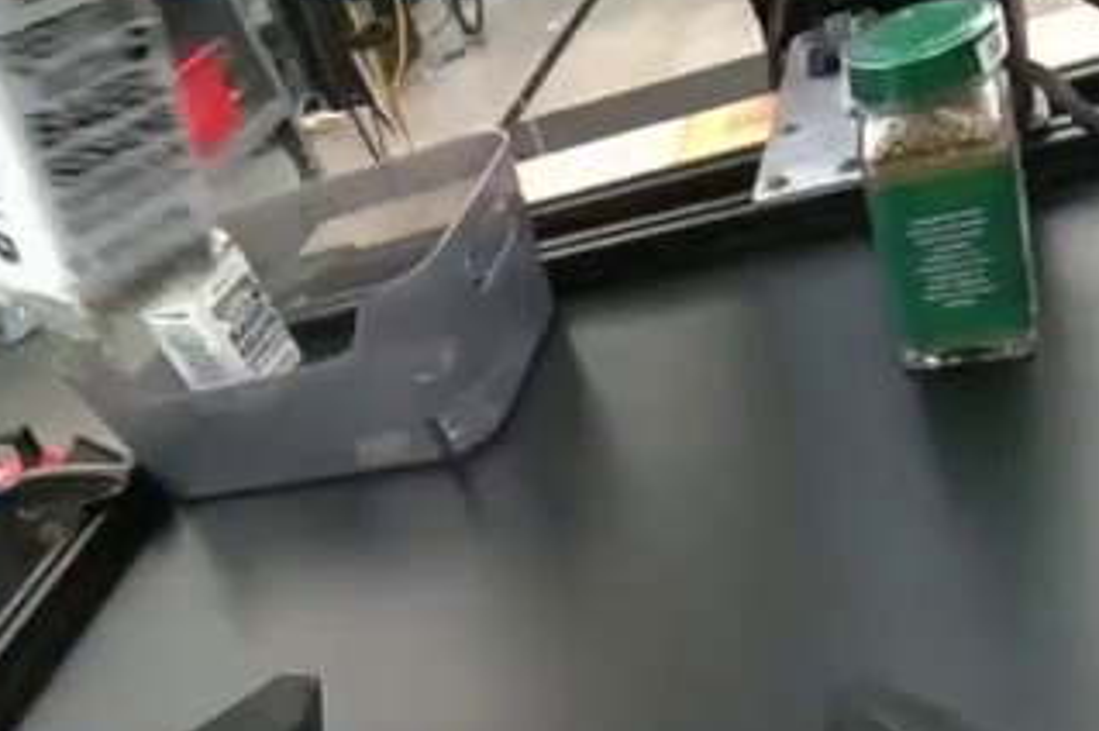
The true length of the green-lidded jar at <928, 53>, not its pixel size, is 4.3 in.
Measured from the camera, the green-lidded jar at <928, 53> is 12.2 in away.
